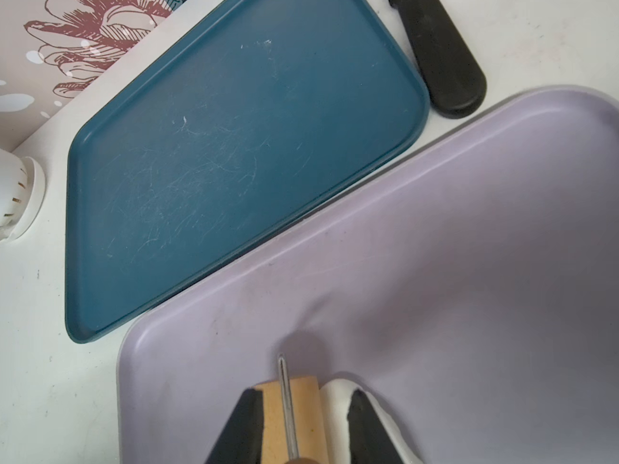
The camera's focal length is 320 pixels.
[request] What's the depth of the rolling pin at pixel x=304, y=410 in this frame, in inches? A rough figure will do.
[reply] It's 7 in away.
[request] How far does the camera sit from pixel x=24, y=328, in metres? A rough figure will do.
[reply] 0.37 m.
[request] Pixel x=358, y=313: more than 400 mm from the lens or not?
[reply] no
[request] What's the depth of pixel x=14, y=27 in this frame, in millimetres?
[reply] 393 mm.
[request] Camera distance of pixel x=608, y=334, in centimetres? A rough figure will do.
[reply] Somewhere near 16 cm.
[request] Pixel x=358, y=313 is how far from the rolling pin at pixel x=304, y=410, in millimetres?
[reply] 62 mm or so.
